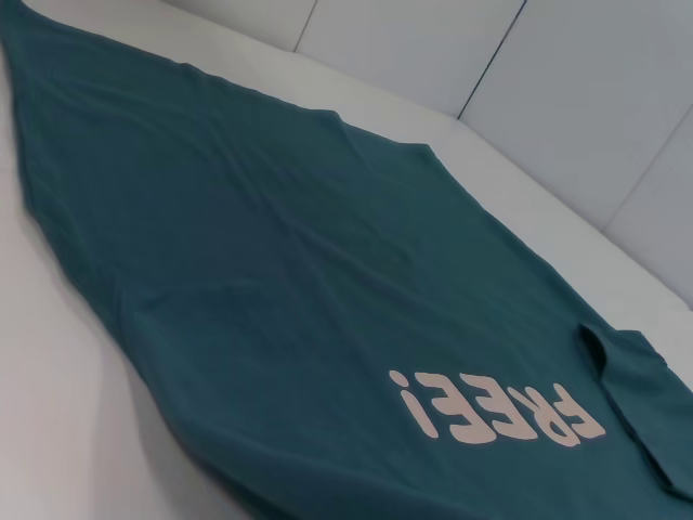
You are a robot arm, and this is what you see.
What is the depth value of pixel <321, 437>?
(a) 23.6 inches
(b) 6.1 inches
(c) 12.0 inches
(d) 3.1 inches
(c)
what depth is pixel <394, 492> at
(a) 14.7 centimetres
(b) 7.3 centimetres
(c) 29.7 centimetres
(c)
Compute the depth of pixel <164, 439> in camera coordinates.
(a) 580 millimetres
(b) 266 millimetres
(b)
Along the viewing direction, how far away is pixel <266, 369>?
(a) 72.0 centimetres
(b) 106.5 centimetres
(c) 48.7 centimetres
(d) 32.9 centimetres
(d)
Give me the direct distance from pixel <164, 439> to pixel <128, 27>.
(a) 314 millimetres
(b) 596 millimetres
(b)
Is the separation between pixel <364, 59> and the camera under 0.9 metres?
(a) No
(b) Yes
(a)
